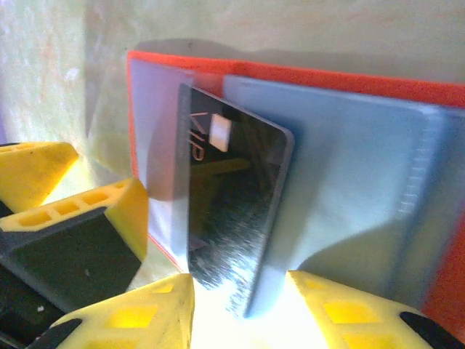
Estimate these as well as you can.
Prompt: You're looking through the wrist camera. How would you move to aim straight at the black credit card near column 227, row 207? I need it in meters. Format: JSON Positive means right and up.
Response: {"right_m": -0.005, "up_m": 0.016}

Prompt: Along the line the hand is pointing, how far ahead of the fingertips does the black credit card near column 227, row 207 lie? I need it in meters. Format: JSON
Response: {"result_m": 0.023}

